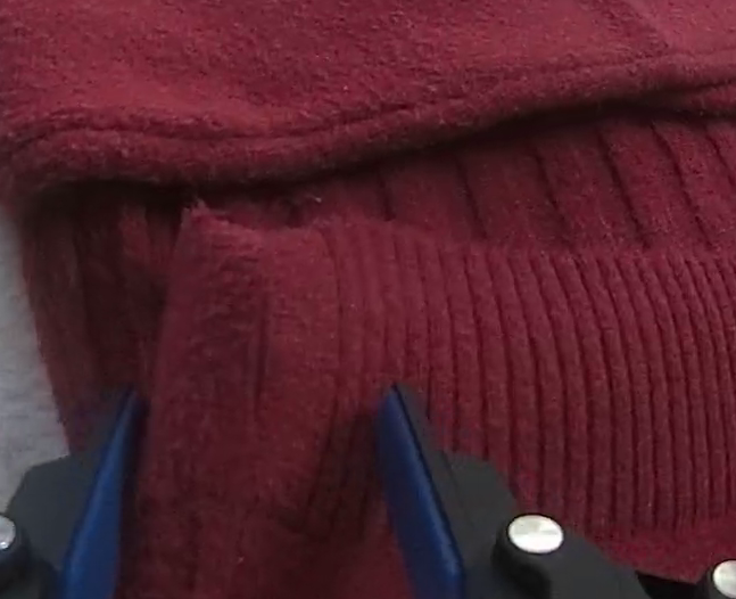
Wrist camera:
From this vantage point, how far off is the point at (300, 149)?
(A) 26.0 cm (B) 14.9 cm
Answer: (B) 14.9 cm
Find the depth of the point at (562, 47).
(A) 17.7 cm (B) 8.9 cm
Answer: (A) 17.7 cm
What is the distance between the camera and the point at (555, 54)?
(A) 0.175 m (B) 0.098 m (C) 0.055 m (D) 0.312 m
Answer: (A) 0.175 m
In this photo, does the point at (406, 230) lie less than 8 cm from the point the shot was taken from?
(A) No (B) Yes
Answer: (A) No
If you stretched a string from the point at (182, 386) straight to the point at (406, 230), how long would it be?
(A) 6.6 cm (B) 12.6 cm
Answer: (A) 6.6 cm
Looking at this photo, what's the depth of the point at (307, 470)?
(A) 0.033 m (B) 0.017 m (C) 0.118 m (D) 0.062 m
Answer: (C) 0.118 m
